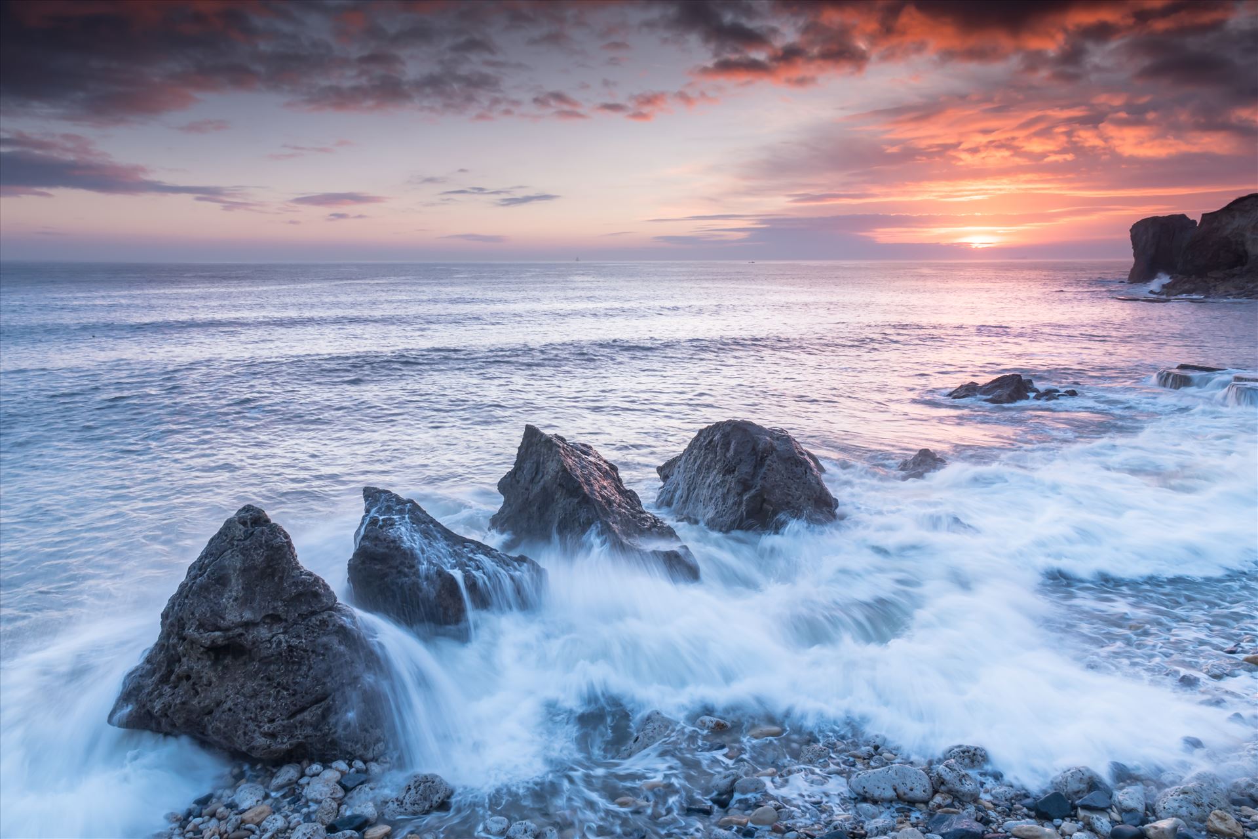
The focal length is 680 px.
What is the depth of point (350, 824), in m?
4.88
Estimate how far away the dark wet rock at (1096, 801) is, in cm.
485.9
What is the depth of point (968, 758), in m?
5.38
